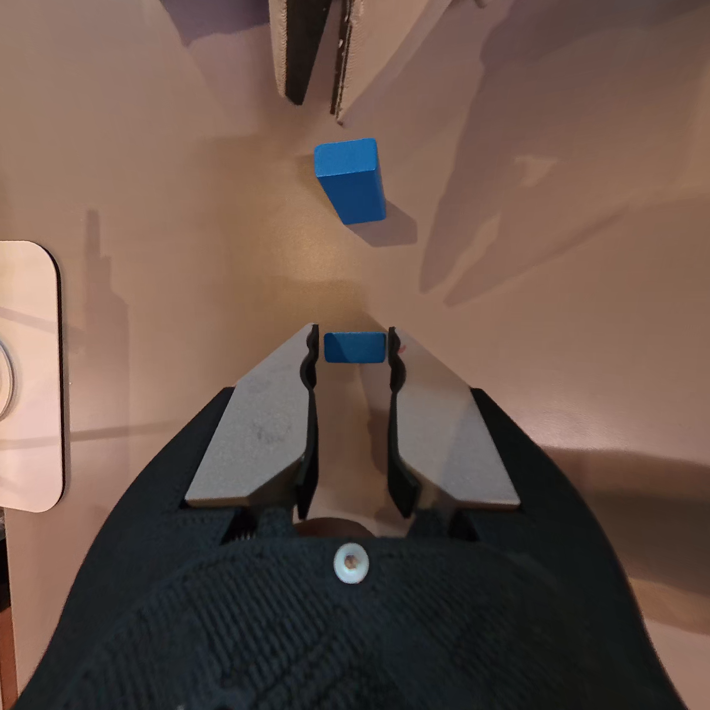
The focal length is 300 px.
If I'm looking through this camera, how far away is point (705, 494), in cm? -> 17.4 centimetres
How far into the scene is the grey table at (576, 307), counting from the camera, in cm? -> 17.9 centimetres
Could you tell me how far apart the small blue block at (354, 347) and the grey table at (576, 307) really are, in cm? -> 14.0 centimetres
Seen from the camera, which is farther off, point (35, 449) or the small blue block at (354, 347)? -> point (35, 449)
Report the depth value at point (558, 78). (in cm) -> 17.3 centimetres
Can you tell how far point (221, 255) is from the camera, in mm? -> 216 millimetres
